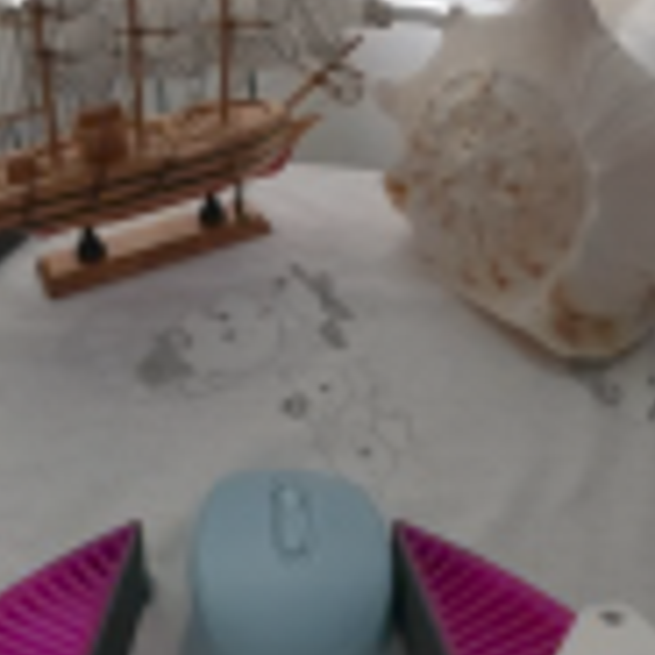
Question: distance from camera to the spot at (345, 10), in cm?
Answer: 50.4 cm

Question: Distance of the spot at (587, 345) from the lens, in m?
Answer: 0.273 m

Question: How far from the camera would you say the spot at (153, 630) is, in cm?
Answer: 17.3 cm

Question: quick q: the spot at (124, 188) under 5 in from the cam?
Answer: no

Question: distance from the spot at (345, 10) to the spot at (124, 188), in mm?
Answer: 336 mm

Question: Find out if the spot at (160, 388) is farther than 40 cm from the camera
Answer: no

